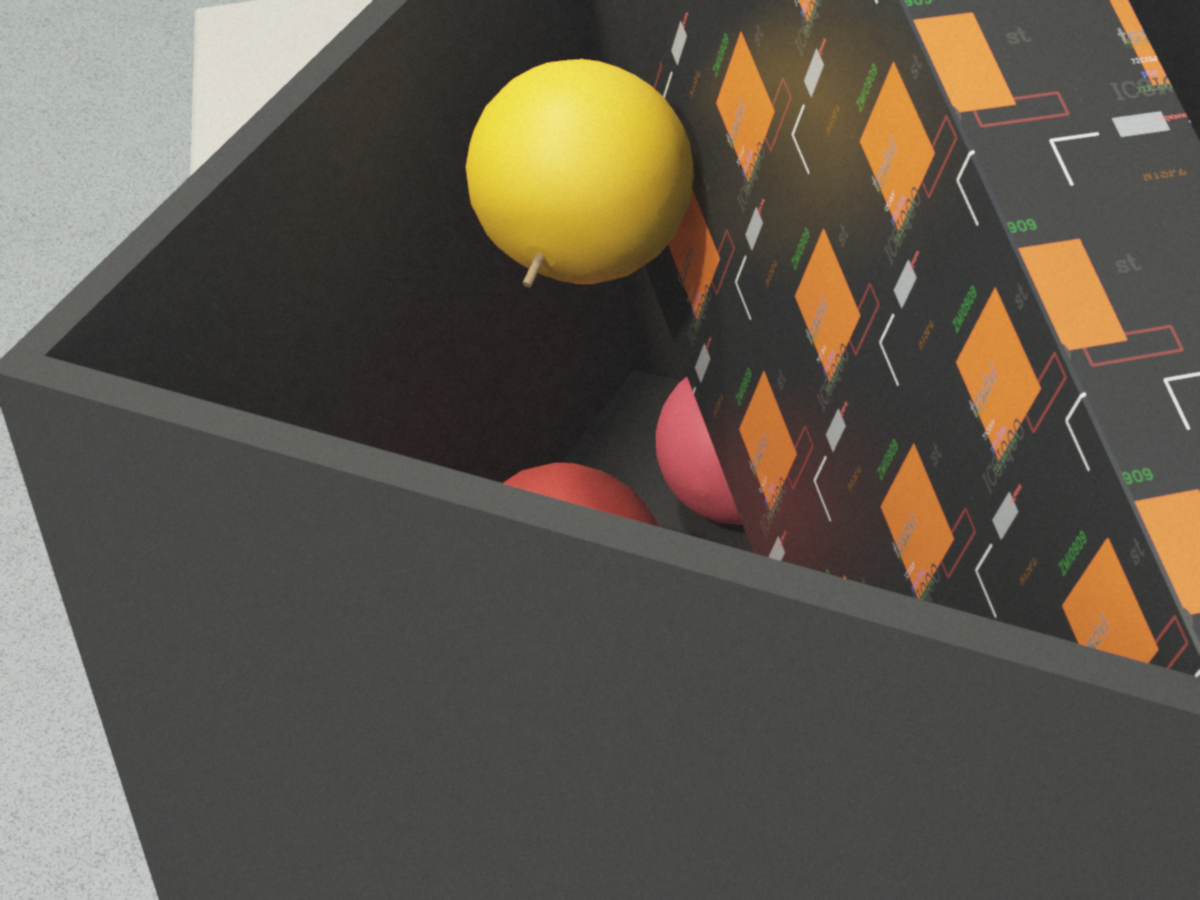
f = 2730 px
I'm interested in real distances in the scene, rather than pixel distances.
[INFO] pixel (x=279, y=522) → pixel (x=1191, y=109) length: 32.1 cm
[INFO] pixel (x=378, y=797) → pixel (x=1132, y=166) length: 26.0 cm
[INFO] pixel (x=757, y=429) → pixel (x=98, y=753) length: 136.5 cm
[INFO] deeper of pixel (x=1132, y=166) and pixel (x=378, y=797): Pixel (x=378, y=797)
[INFO] depth to pixel (x=3, y=777): 204.9 cm
[INFO] viewer distance to pixel (x=757, y=429): 78.1 cm
[INFO] pixel (x=98, y=753) observed depth: 205.8 cm
[INFO] farther item, pixel (x=279, y=522) vs pixel (x=1191, y=109): Pixel (x=1191, y=109)
